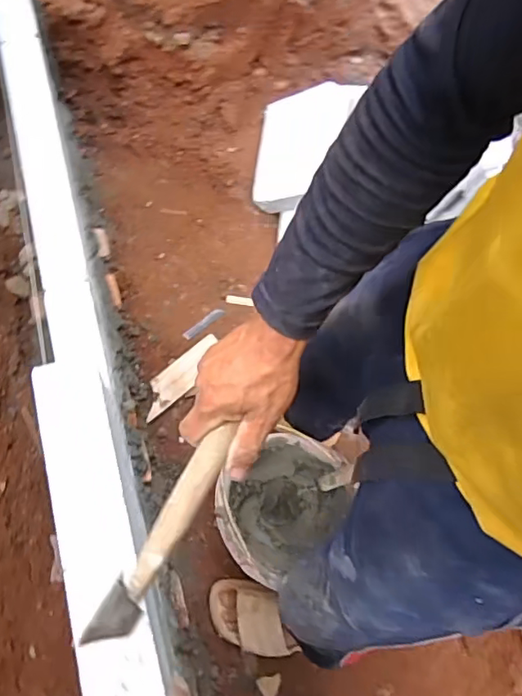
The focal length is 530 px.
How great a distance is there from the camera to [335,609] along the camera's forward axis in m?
0.65

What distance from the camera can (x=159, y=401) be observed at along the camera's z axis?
4.226ft

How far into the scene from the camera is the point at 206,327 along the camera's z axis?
1375 mm

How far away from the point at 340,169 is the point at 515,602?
1.245 ft

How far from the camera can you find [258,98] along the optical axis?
1.50 metres

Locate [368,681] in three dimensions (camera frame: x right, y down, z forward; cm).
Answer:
(18.9, 65.8, 117.6)

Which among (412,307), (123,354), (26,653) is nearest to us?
(412,307)

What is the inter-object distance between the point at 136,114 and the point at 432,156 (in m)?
1.28

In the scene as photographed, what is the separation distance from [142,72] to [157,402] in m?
0.90

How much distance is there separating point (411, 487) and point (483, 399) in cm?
20.9

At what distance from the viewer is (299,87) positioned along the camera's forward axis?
1.57 meters

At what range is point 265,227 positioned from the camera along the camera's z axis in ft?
4.93

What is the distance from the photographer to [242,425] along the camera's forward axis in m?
0.49

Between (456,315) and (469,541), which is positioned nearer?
(456,315)

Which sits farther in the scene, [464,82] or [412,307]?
[412,307]

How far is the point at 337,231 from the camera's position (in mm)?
425

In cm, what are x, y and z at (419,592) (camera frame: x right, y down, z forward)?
(13.3, 22.0, 54.5)

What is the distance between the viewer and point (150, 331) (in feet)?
4.37

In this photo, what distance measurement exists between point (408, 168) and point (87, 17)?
1277mm

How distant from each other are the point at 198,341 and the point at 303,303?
920 mm

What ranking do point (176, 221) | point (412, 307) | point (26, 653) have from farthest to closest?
point (176, 221) → point (26, 653) → point (412, 307)

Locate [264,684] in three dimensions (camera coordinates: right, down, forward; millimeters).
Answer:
(-14, 660, 1125)

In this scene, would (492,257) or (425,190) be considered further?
(425,190)
